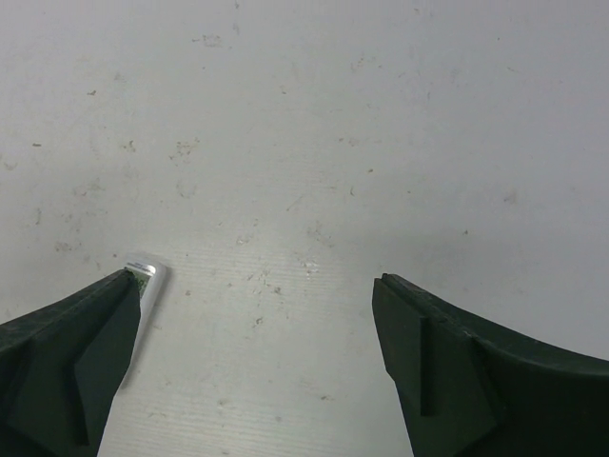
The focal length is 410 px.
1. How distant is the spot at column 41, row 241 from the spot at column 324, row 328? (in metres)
Roughly 0.326 metres in a straight line.
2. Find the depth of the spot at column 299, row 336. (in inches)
15.2 inches or so.
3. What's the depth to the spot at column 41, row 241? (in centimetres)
About 43.6 centimetres.
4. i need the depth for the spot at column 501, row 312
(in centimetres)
37.8 centimetres, roughly.
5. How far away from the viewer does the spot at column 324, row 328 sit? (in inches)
Estimated at 15.2 inches.
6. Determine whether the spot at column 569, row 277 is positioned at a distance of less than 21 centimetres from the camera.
no
